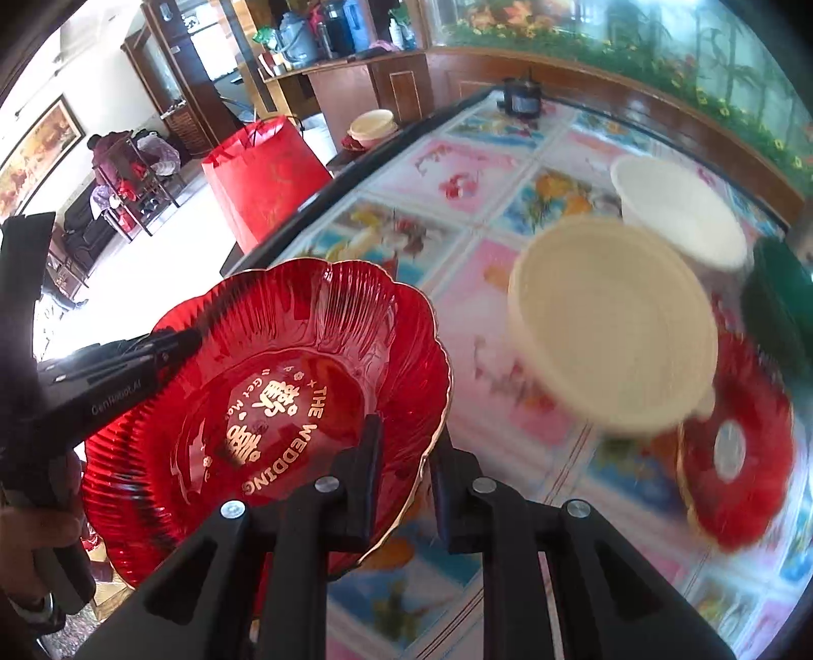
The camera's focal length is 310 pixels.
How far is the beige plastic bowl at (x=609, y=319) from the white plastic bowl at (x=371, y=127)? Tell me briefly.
The distance is about 93.9 cm.
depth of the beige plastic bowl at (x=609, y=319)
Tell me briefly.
Its depth is about 18.9 cm.
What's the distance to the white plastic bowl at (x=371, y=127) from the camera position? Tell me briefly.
80.8 cm, roughly.
